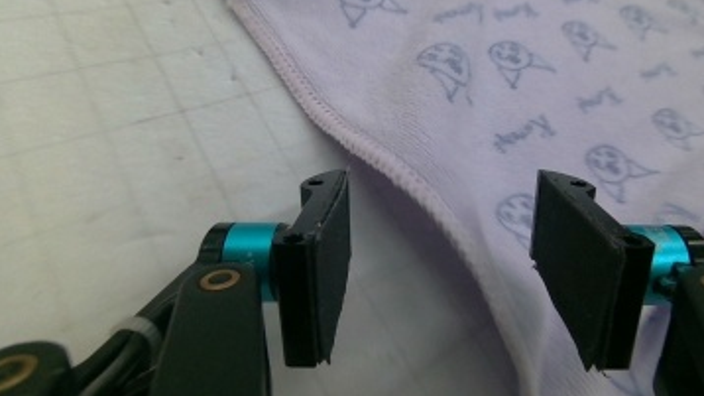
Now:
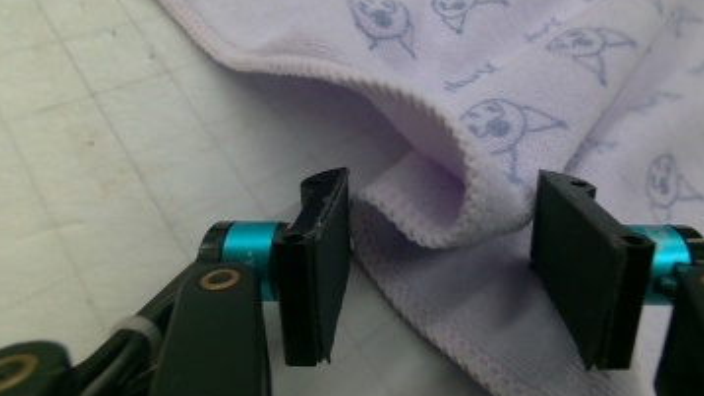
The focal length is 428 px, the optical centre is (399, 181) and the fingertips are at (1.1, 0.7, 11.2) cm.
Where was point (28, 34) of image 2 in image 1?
[126, 47]
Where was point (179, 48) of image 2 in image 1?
[259, 71]
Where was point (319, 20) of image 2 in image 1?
[387, 58]
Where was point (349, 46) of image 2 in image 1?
[412, 85]
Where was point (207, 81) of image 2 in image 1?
[283, 107]
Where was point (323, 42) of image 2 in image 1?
[390, 79]
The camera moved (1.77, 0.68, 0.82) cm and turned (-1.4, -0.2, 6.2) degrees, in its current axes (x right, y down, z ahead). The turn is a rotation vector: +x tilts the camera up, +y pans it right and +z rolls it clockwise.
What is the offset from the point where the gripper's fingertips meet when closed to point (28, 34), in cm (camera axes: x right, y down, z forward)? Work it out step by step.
In image 1: (126, 47)
Lens distortion: small
With the camera's turn undone = (126, 47) rotated by (1.4, 0.2, -6.2) degrees = (113, 66)
Parallax in x = 113 - 28 = 85 px
Pixels from centre = 113 - 399 = -286 px
Depth = (focal length * move right - pixels from centre * move ahead) / parallax = (428 * 1.77 - (-286) * 0.82) / 85 = (757.56 - (-234.52)) / 85 = 992.08 / 85 = 11.7 cm
Right of the camera: about -10.3 cm
Down from the camera: about -4.1 cm
Offset = (right, down, depth) - fingertips = (-10.3, -4.1, 11.7) - (1.1, 0.7, 11.2) = (-11.4, -4.8, 0.5) cm
Would closing now pinch that exact spot? no
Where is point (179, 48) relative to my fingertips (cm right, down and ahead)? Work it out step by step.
In image 1: (259, 71)
Lens distortion: small
With the camera's turn undone = (259, 71) rotated by (1.4, 0.2, -6.2) degrees = (248, 76)
Parallax in x = 248 - 179 = 69 px
Pixels from centre = 248 - 399 = -151 px
Depth = (focal length * move right - pixels from centre * move ahead) / parallax = (428 * 1.77 - (-151) * 0.82) / 69 = (757.56 - (-123.82)) / 69 = 881.38 / 69 = 12.8 cm
Right of the camera = (x - centre x) * depth / focal length = (179 - 399) * 12.8 / 428 = -6.6 cm
Down from the camera = (y - centre y) * depth / focal length = (48 - 181) * 12.8 / 428 = -4.0 cm
Offset = (right, down, depth) - fingertips = (-6.6, -4.0, 12.8) - (1.1, 0.7, 11.2) = (-7.7, -4.7, 1.6) cm
Would closing now pinch that exact spot? no
